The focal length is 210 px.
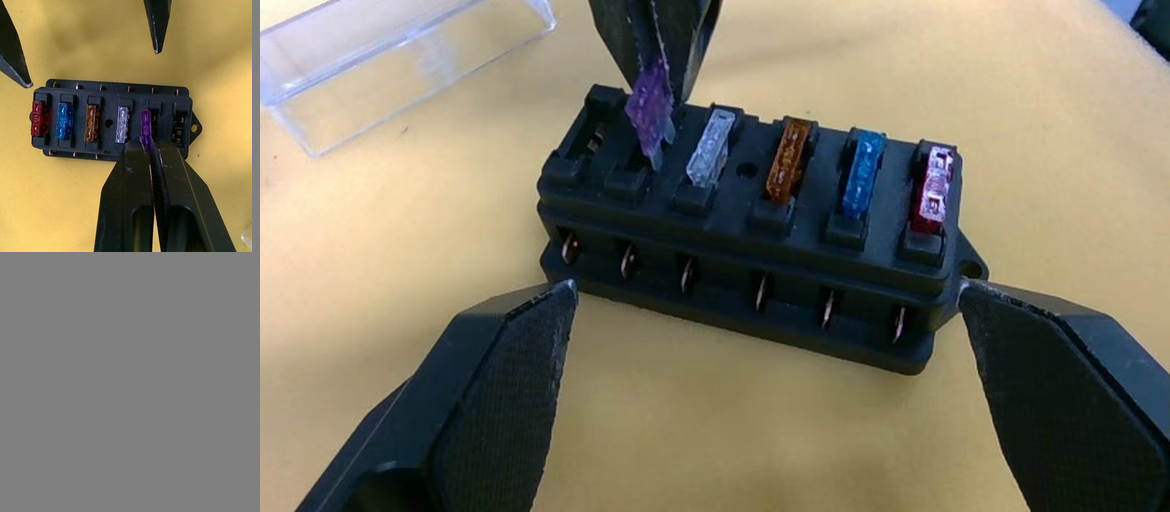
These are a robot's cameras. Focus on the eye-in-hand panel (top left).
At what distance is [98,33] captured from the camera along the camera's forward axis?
143 millimetres

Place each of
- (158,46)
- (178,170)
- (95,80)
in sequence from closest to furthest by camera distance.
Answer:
(178,170) < (158,46) < (95,80)

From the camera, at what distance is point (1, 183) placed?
0.153 metres

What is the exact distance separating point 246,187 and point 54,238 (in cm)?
14.1

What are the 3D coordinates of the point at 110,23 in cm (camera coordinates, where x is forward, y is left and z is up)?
(14.2, 1.1, 7.1)

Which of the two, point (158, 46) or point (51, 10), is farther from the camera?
point (51, 10)

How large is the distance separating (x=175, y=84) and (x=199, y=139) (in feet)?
0.132

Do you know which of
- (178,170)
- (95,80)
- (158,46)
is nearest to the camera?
(178,170)

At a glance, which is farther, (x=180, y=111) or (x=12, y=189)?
(x=12, y=189)

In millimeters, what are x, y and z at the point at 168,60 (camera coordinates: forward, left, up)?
(139, -29, 45)

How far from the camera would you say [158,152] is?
7.7 cm

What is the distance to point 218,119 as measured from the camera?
0.452 ft

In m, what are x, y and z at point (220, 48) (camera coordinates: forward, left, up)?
(0.137, -0.064, 0.052)

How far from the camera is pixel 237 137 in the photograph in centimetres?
13.7

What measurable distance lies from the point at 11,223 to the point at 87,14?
16.3 cm

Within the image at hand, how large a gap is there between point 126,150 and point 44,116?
68 mm

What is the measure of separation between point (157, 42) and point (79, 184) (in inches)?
4.19

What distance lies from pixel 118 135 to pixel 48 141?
0.044 meters

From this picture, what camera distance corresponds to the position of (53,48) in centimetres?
14.6

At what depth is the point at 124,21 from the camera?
14.1 centimetres

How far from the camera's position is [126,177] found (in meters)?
0.066

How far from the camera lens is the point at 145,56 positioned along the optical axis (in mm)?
141
